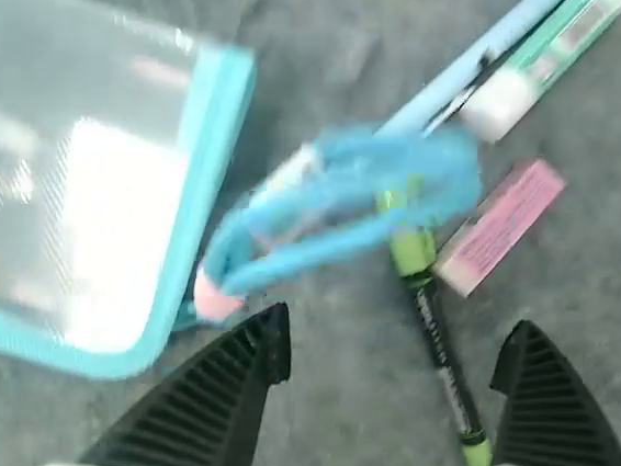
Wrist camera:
* **the spot at pixel (567, 48) depth estimate:** 18.3 centimeters
* **the stationery at (500, 225) range from camera:** 18.3 centimeters
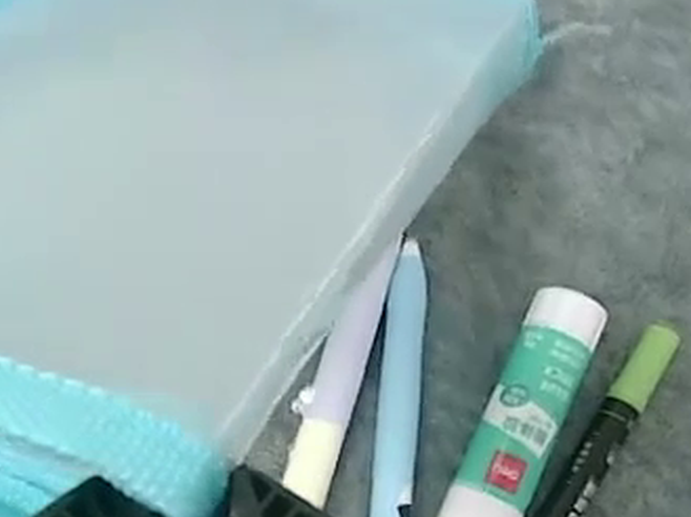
* **the glue stick at (515, 436) depth estimate:** 23.9 centimeters
* **the green marker at (576, 484) range from camera:** 24.5 centimeters
